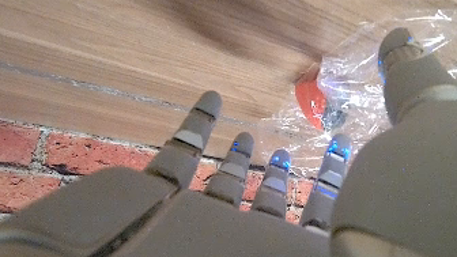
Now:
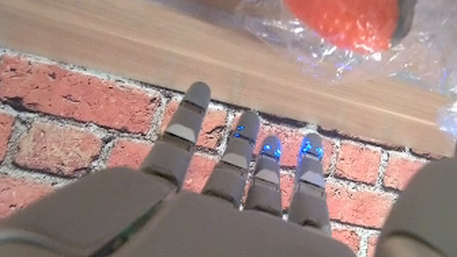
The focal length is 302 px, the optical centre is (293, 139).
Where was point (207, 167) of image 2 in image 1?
hidden
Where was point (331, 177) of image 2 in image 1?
[290, 205]
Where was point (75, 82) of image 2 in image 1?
[105, 149]
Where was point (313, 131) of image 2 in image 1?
hidden
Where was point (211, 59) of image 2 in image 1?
[227, 136]
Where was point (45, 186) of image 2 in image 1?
hidden
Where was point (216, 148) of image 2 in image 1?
hidden
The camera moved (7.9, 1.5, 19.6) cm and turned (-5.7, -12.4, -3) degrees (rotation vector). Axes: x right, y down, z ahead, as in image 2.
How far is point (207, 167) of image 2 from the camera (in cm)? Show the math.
In image 1: hidden, so can't triangulate
Depth ≈ 44.7 cm
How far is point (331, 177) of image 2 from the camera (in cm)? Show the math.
In image 1: (290, 205)
Lens distortion: small, but non-square pixels can throw off triangulation
Depth ≈ 51.5 cm
